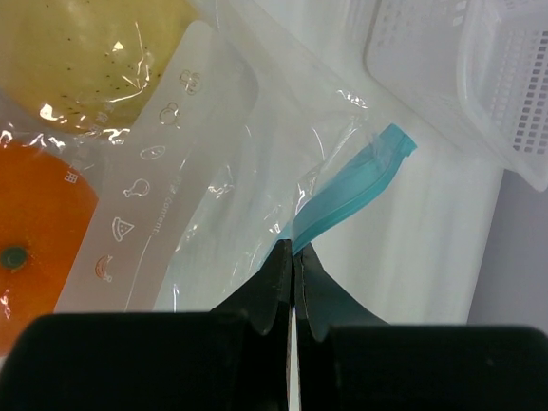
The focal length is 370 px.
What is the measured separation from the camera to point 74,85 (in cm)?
16.4

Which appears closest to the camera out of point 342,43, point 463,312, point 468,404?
point 468,404

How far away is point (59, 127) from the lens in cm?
17.1

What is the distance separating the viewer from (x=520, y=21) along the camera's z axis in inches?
18.81

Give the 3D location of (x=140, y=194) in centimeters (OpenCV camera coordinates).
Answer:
(-7.2, -0.6, 20.2)

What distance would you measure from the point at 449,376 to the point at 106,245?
192mm

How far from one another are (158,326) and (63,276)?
0.17 metres

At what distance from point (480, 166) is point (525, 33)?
0.624ft

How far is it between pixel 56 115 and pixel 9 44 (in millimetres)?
31

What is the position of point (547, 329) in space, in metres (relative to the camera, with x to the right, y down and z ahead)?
(0.474, 0.216, 0.617)

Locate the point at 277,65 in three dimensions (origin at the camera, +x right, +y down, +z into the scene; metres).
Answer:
(0.003, -0.096, 0.253)

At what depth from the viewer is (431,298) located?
1.742 feet

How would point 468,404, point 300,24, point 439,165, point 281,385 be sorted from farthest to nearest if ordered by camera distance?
point 439,165 > point 300,24 > point 281,385 > point 468,404

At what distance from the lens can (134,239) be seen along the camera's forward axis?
203 mm

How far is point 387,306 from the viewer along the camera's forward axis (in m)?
0.44

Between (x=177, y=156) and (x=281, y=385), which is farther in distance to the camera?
(x=177, y=156)

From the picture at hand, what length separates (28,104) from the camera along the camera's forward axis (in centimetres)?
15.9

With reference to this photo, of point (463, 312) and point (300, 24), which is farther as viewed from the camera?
point (463, 312)

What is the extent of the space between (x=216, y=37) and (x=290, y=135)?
0.276ft

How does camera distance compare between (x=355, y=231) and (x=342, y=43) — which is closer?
(x=342, y=43)

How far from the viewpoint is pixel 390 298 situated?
1.435 feet

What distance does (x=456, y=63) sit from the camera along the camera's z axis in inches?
8.65

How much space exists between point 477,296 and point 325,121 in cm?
59.1
